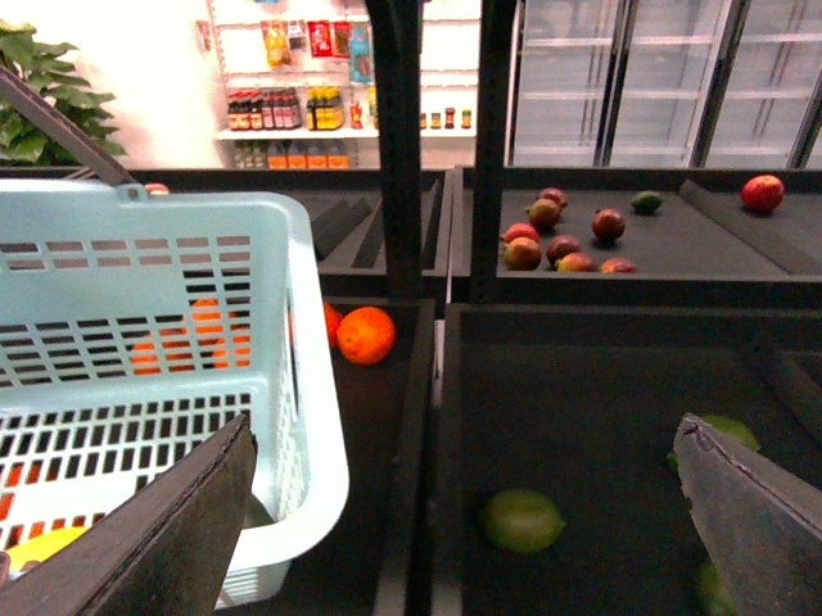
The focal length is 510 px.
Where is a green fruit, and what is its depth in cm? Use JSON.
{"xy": [523, 521], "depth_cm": 51.5}
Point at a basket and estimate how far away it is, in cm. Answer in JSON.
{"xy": [303, 386], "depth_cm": 26.9}
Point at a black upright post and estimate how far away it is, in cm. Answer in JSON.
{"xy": [400, 155], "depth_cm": 63.8}
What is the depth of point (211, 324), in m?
0.445
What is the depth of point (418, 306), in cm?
72.8
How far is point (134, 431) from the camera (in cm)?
44.4
